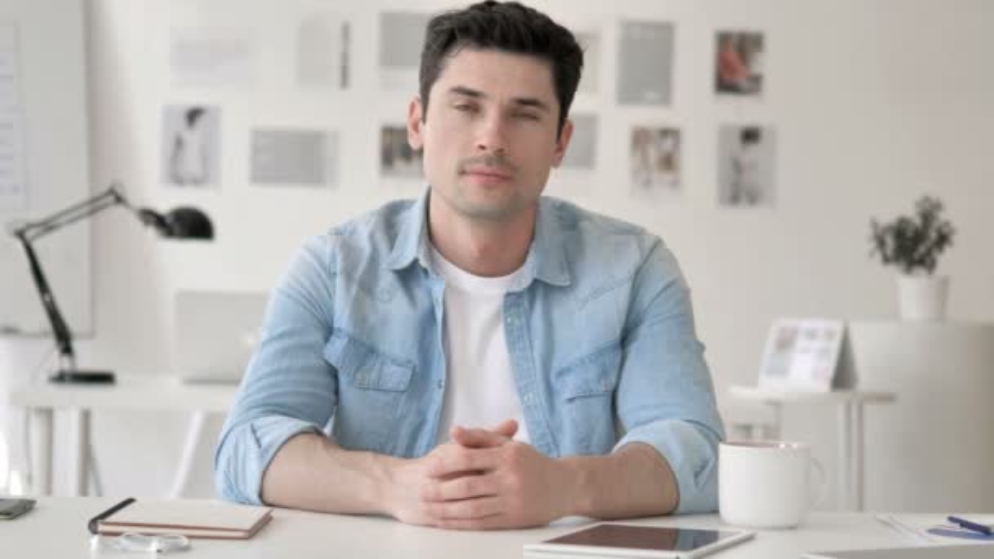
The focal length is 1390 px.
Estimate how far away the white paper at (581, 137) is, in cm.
479.7
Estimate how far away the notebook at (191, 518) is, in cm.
128.2
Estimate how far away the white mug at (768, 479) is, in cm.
139.5
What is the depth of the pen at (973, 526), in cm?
139.8
